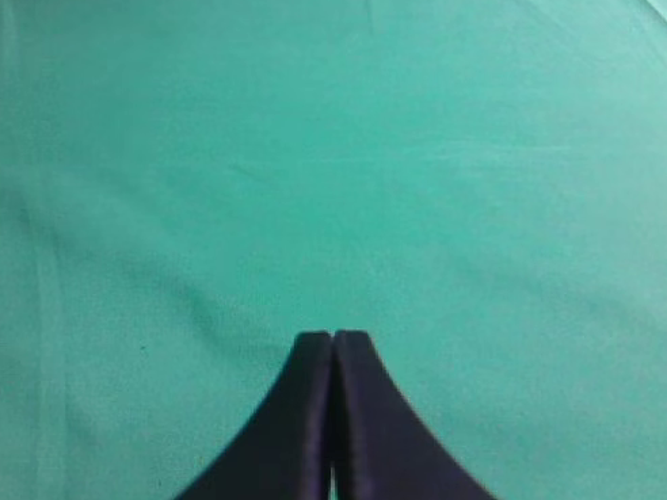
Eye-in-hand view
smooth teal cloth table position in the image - [433, 148]
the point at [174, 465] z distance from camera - 263mm
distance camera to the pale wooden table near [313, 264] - no pale wooden table visible
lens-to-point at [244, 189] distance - 353mm
